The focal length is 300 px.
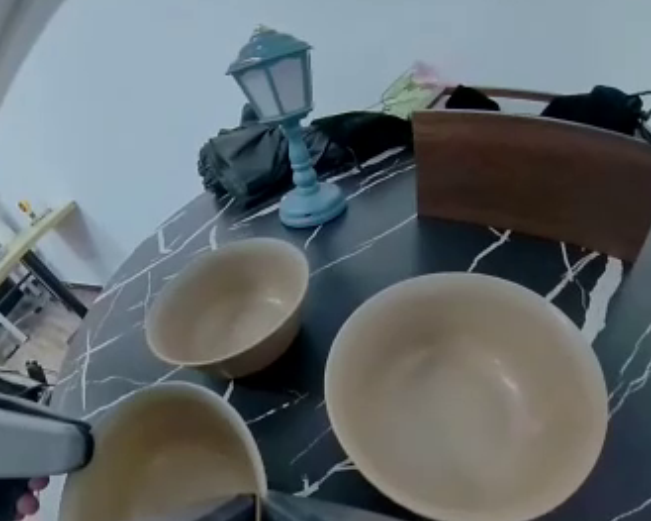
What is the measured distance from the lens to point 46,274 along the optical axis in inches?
47.64

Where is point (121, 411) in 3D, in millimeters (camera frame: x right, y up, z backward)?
(-104, -73, -115)

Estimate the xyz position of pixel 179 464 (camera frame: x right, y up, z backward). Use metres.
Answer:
(-0.074, -0.103, -0.116)

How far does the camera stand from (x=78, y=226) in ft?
4.331

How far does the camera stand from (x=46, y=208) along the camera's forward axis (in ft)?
4.285

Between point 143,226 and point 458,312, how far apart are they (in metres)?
1.274

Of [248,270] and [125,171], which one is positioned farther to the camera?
[125,171]

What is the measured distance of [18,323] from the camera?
6.175 feet

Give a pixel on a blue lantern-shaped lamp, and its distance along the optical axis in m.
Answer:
(285, 121), 0.280 m

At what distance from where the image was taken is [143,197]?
100.6 centimetres

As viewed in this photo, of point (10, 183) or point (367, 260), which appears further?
point (10, 183)

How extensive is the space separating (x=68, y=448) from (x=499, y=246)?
1.059ft

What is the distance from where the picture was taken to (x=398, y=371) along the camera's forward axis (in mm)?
155

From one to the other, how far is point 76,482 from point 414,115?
0.341 metres

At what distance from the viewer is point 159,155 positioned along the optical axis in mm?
860

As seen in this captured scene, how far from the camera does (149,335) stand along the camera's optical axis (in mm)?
167

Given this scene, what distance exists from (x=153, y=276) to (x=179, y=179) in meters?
0.677

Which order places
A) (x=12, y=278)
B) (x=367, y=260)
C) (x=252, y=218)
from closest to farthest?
(x=367, y=260)
(x=252, y=218)
(x=12, y=278)
